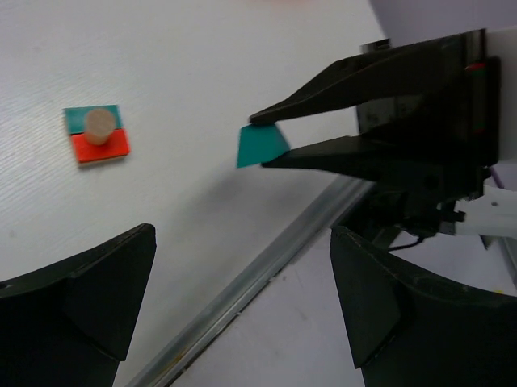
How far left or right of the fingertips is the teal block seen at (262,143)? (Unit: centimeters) 1.2 cm right
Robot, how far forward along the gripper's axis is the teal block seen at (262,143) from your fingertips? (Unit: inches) 3.1 in
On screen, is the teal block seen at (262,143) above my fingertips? yes
